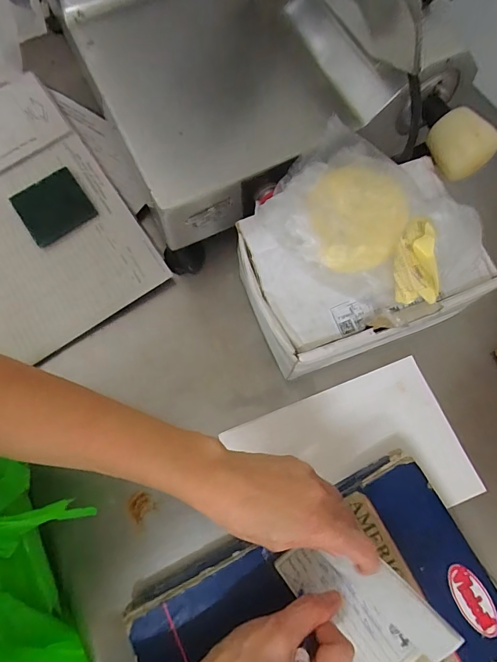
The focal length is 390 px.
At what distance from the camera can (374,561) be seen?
10.54 inches

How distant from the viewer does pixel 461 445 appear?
1.237ft

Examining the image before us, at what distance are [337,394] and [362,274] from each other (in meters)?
0.129

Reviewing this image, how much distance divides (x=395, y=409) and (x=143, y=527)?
26.6 cm

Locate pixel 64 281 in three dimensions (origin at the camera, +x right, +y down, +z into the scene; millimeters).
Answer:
(-200, -53, 429)

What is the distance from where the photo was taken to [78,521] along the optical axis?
38.9 centimetres

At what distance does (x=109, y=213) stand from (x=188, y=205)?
0.468 ft

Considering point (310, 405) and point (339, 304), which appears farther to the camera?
point (310, 405)

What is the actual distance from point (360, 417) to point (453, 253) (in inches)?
6.81

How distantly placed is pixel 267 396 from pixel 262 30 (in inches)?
18.46

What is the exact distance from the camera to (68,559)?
38.0 cm

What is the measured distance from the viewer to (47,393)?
25.3 cm

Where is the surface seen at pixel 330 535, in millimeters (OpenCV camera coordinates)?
(55, 137, 263)

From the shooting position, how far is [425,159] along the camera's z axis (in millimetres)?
367

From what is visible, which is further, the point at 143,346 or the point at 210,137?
the point at 210,137

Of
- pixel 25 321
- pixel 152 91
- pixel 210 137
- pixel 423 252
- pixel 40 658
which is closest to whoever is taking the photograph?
pixel 423 252

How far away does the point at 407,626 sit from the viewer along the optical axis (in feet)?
0.989

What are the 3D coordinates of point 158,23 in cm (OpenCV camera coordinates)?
(-10.7, -36.8, 47.1)

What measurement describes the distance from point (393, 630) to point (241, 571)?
12.4 cm

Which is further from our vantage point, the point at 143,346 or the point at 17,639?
the point at 143,346

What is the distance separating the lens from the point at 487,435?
38.4 cm

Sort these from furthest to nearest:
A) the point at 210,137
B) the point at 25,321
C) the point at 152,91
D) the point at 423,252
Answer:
the point at 210,137
the point at 152,91
the point at 25,321
the point at 423,252

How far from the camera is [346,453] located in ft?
1.232
